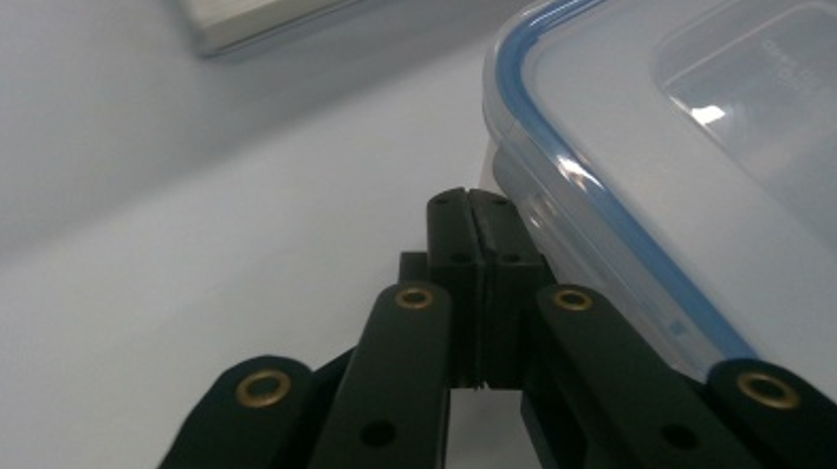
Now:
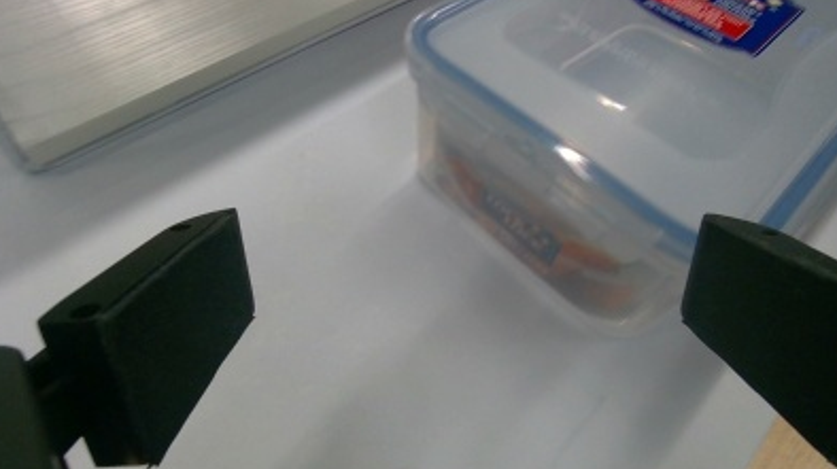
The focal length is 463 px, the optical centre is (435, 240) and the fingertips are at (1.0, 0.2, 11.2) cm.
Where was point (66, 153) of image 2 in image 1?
[242, 39]
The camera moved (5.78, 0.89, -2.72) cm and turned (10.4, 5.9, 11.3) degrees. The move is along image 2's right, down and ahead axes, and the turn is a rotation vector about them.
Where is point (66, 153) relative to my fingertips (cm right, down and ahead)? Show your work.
Match in image 1: (242, 39)
Lens distortion: small
Without the rotation = (242, 39) rotated by (-10.4, -5.9, -11.3) degrees = (168, 170)
Shift in x = 168 - 66 = 102 px
Pixels from centre = 168 - 435 = -267 px
Depth = (focal length * move right - pixels from centre * move ahead) / shift = (463 * 5.78 - (-267) * (-2.72)) / 102 = (2676.14 - 726.24) / 102 = 1949.9 / 102 = 19.1 cm
Right of the camera ≈ -15.4 cm
Down from the camera ≈ -3.6 cm
From the fingertips = (right, down, depth) - fingertips = (-15.4, -3.6, 19.1) - (1.0, 0.2, 11.2) = (-16.4, -3.8, 7.9) cm
If I closed now, would that point be between the fingertips? no
